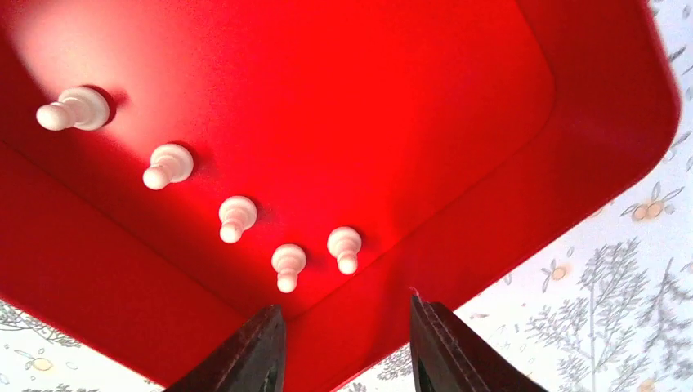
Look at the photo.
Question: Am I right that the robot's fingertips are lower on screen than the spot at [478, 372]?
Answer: No.

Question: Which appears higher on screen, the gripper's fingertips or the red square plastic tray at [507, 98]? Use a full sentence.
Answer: In the image, the red square plastic tray at [507, 98] appears higher than the gripper's fingertips.

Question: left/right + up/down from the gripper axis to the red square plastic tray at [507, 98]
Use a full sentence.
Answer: In the gripper's frame, pointing the fingers straight at the red square plastic tray at [507, 98] calls for a shift of 2.5 inches to the right and 1.8 inches up.

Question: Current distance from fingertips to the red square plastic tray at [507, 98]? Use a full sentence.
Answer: From the fingertips, the distance to the red square plastic tray at [507, 98] comes to 4.5 inches.

